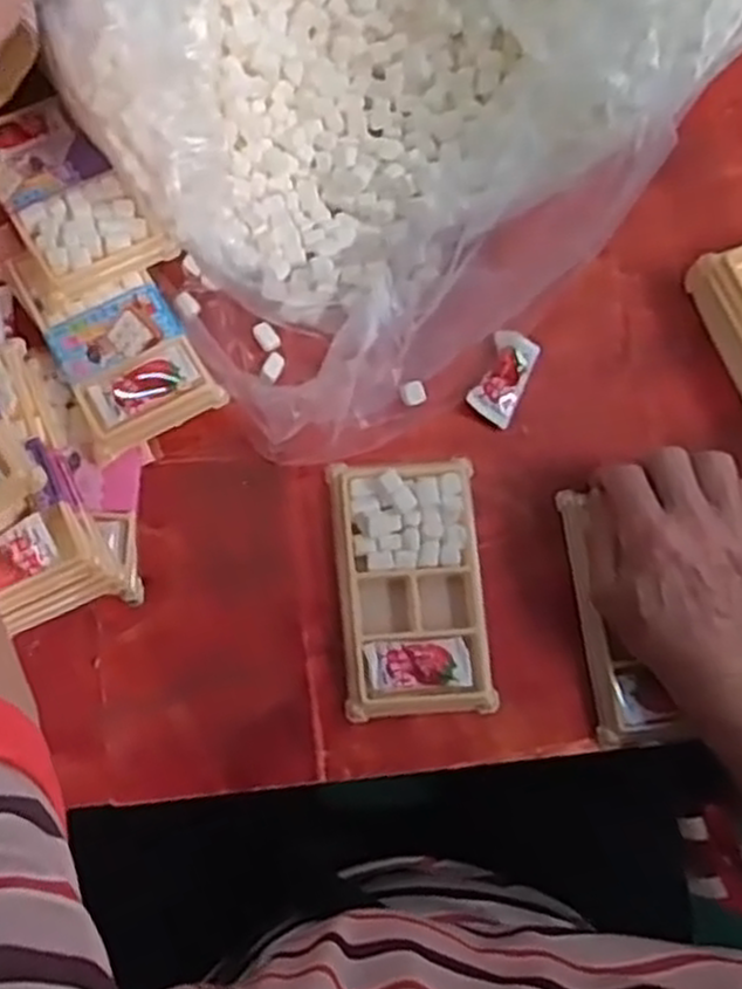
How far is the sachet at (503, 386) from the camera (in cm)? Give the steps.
Endpoints: (522, 334), (484, 419)
Actual size ≈ 5.4 cm
Size in the image = sqrt((522 - 484)^2 + (419 - 334)^2) = 93 px
Focal length ≈ 910 px
Distance = focal length * actual size / size in the image = 910 * 5.4 / 93 = 52.8 cm
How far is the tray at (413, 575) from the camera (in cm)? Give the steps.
Endpoints: (403, 464), (423, 714)
Actual size ≈ 13.7 cm
Size in the image = sqrt((423 - 403)^2 + (714 - 464)^2) = 251 px
Distance = focal length * actual size / size in the image = 910 * 13.7 / 251 = 49.7 cm
